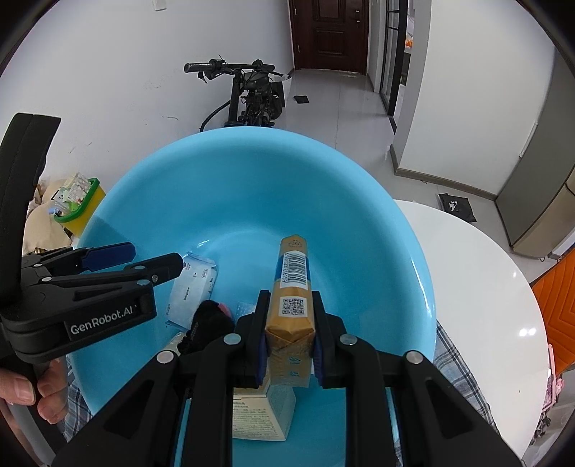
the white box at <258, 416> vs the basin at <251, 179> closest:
the white box
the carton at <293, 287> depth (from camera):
4.0 inches
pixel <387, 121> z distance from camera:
71.4 inches
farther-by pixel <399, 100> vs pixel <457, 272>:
61.5 inches
